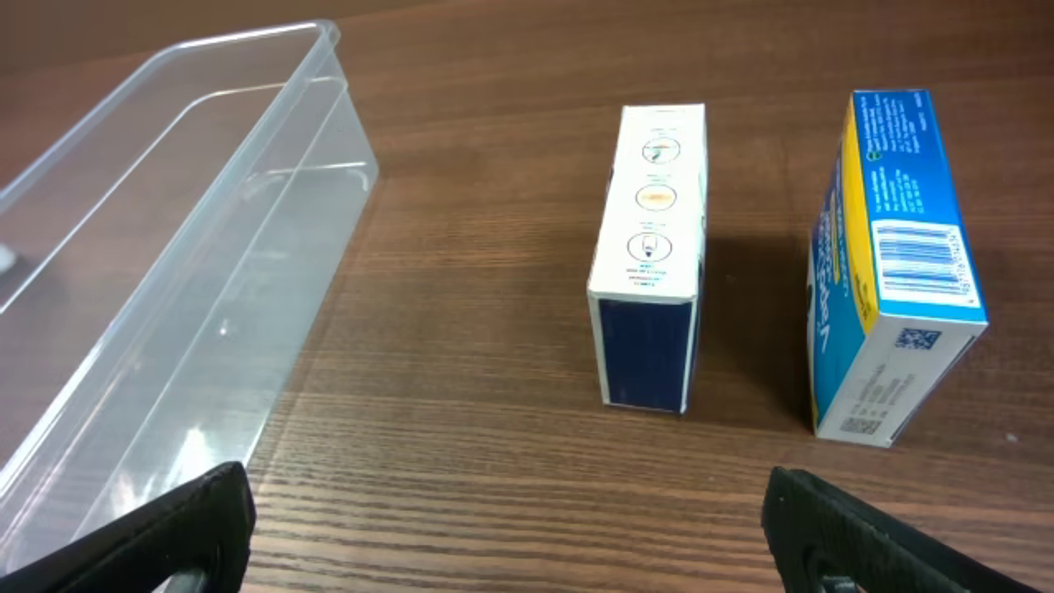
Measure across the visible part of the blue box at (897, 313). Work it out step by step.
Physical size: about 12.8 cm
Endpoints: (897, 91), (897, 437)
Size in the image = 437 - 91 = 346 px
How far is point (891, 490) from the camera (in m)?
0.192
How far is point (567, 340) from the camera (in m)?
0.260
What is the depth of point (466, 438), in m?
0.237
